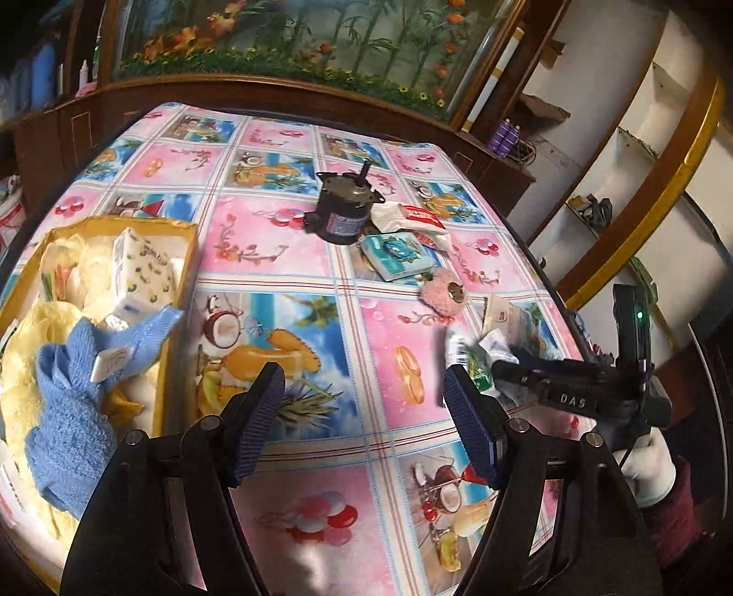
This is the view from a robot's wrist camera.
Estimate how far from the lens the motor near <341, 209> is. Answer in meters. 0.261 m or so.
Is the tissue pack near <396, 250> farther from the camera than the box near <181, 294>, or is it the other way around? The tissue pack, I'd say.
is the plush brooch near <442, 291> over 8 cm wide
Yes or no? no
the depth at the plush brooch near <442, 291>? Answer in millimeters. I'd estimate 272 mm.
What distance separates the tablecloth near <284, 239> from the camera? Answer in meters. Estimated at 0.274 m.
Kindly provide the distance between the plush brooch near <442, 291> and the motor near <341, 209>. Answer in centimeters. I'd say 12.7 cm.
